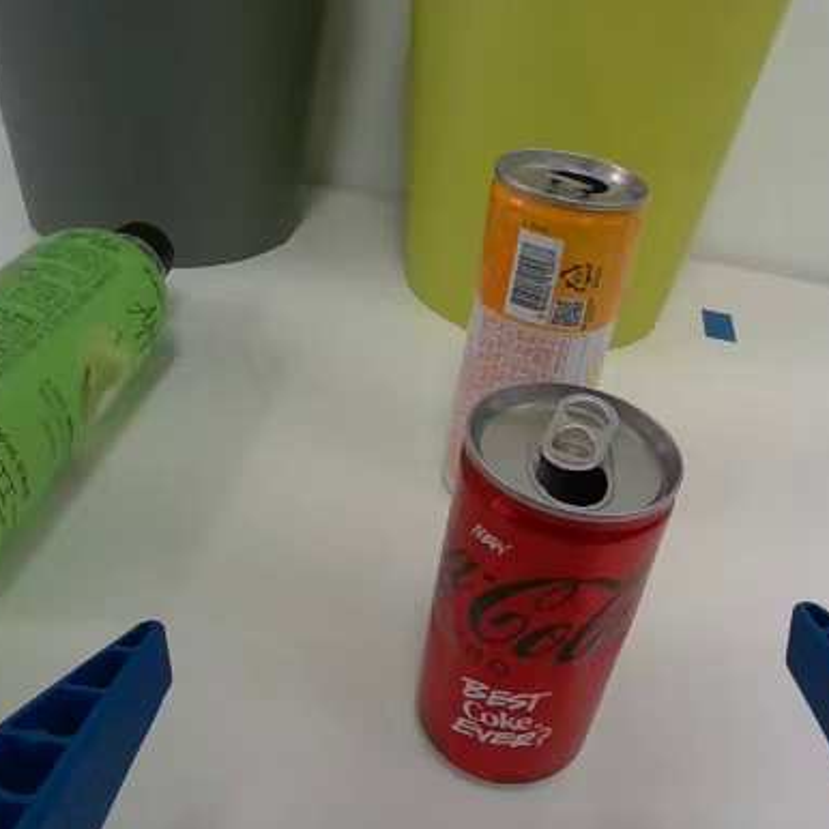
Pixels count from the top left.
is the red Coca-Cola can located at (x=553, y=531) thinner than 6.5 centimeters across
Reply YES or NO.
YES
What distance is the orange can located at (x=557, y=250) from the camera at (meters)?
about 0.265 meters
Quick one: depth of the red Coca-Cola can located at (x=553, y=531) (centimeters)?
about 18.2 centimeters
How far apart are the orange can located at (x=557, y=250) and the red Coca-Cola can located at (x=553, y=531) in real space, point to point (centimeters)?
about 11.2 centimeters
